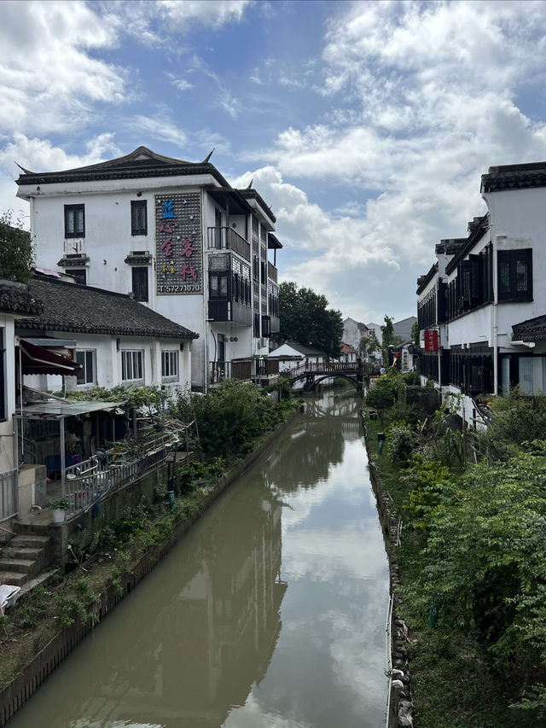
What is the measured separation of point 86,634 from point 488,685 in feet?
20.0

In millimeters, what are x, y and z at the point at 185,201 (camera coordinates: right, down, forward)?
(-4150, -7693, 26688)

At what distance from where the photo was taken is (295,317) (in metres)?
64.6

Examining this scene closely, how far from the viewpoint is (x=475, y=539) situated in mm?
6234

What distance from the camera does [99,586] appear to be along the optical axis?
9.58m

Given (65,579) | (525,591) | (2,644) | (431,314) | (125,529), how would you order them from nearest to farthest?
(525,591) → (2,644) → (65,579) → (125,529) → (431,314)

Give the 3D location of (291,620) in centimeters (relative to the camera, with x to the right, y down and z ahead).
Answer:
(34, 473, 1036)

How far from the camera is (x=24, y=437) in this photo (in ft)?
39.1

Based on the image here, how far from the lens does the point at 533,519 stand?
6062 mm

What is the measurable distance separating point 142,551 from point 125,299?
15.9 metres

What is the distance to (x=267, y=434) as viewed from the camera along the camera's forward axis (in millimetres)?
28078

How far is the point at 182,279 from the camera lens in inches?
1066

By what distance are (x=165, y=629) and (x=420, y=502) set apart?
564 cm

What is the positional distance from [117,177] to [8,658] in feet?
78.6

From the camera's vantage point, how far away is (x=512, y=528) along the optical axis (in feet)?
19.5

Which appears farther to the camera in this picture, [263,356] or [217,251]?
[263,356]

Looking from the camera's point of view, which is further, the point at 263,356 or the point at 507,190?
the point at 263,356

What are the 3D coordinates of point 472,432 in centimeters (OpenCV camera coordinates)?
(561, 192, 1584)

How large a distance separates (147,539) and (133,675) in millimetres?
3326

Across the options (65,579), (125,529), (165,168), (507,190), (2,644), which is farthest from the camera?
(165,168)

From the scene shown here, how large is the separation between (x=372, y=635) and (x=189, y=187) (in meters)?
22.0

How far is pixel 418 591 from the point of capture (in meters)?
8.39
